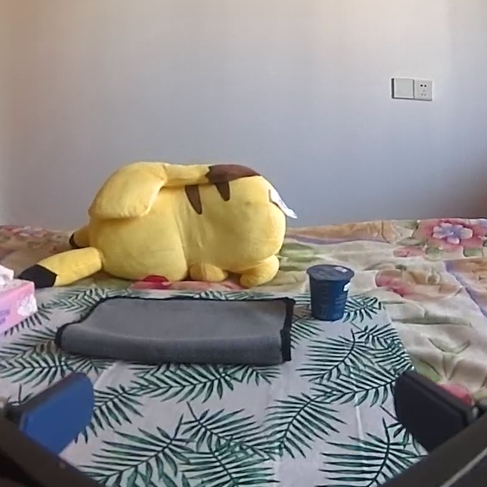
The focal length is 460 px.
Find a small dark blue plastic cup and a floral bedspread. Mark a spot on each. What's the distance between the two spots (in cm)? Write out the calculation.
Small dark blue plastic cup: pixel (327, 279), depth ≈ 61.6 cm
Floral bedspread: pixel (481, 332), depth ≈ 61.3 cm
Offset across the image ≈ 25.4 cm
Depth offset = 61.6 - 61.3 = 0.3 cm
Straight-line distance = √(offset across the image² + depth offset²) = √(25.4² + 0.3²) = 25.4 cm
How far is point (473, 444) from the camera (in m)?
0.07
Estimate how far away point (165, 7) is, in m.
1.61
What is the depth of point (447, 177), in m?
1.72
